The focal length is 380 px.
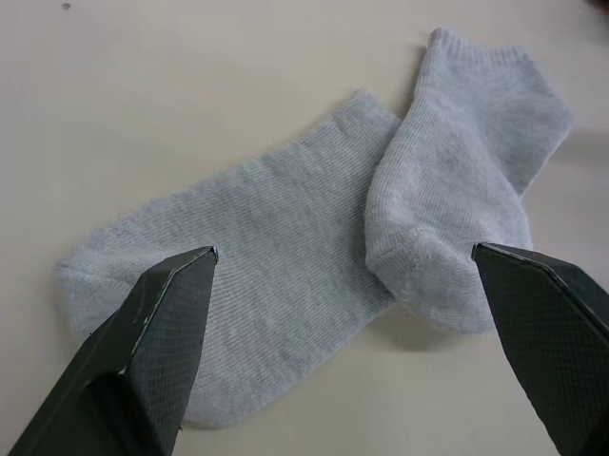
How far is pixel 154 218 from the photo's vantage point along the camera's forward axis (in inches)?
4.56

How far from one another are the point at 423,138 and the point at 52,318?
0.145 meters

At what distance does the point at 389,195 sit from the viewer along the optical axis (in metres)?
0.137

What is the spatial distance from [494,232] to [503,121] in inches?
2.64

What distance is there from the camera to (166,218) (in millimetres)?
117

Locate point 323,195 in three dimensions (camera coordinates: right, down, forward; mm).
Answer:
(7, -11, 135)

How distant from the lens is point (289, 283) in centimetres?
12.2

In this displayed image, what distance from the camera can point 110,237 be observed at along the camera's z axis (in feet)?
0.360

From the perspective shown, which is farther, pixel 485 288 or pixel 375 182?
pixel 375 182

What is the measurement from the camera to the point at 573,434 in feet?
0.204

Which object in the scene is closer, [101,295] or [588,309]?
[588,309]

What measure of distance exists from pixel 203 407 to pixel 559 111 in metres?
0.213

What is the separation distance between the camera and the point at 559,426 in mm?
65

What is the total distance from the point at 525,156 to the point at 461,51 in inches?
2.43

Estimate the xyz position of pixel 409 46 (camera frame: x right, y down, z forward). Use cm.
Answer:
(5.2, -9.0, 18.4)

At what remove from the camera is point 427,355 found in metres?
0.126

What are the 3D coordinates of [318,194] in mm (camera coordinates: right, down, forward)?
(5, -12, 135)

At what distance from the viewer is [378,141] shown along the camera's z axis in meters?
0.151

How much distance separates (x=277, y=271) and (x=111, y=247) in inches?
1.98

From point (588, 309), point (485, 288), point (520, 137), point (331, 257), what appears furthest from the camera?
point (520, 137)

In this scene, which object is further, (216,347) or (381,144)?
(381,144)

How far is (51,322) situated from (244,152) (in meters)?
0.078

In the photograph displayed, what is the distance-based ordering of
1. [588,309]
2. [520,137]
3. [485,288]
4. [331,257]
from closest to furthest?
[588,309], [485,288], [331,257], [520,137]
